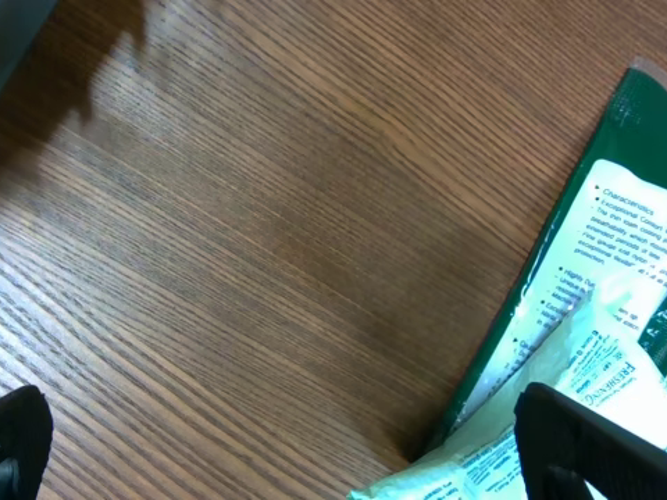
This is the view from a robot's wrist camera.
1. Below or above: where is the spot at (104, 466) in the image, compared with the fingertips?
Below.
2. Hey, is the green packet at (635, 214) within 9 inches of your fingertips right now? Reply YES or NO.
YES.
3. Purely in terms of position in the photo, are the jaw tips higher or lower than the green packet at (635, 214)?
Lower.
